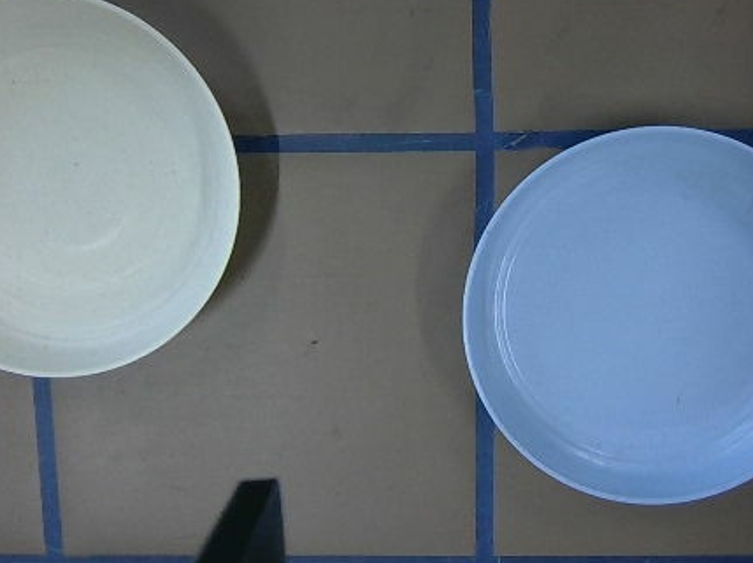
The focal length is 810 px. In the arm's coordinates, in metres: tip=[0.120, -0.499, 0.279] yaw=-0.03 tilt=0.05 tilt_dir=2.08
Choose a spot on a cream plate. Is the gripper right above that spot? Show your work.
Cream plate: at (64, 179)
Where the gripper would land: (502, 281)
Offset right in the picture: about -0.237 m
Offset up in the picture: about 0.057 m
Picture right, in the arm's axes = (cos(yaw), sin(yaw)) = (cos(-0.03), sin(-0.03)) = (1.000, -0.030)
Picture up, in the arm's axes = (-sin(yaw), cos(yaw)) = (0.030, 1.000)
Move = offset right * picture right + offset up * picture up = -0.237 * (1.000, -0.030) + 0.057 * (0.030, 1.000) = (-0.235, 0.064) m
Goal = tip + move = (0.120, -0.499) + (-0.235, 0.064) = (-0.115, -0.435) m
Distance to move = sqrt((-0.235)^2 + 0.064^2) = 0.244 m
Lined up (within 0.02 m)? 0.244 >= 0.02, so no
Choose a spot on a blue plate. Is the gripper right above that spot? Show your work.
Blue plate: at (659, 311)
Where the gripper would land: (502, 281)
Offset right in the picture: about 0.086 m
Offset up in the picture: about -0.019 m
Picture right, in the arm's axes = (cos(yaw), sin(yaw)) = (cos(-0.03), sin(-0.03)) = (1.000, -0.030)
Picture up, in the arm's axes = (-sin(yaw), cos(yaw)) = (0.030, 1.000)
Move = offset right * picture right + offset up * picture up = 0.086 * (1.000, -0.030) + (-0.019) * (0.030, 1.000) = (0.085, -0.022) m
Goal = tip + move = (0.120, -0.499) + (0.085, -0.022) = (0.205, -0.521) m
Distance to move = sqrt(0.085^2 + (-0.022)^2) = 0.088 m
Lined up (within 0.02 m)? 0.088 >= 0.02, so no
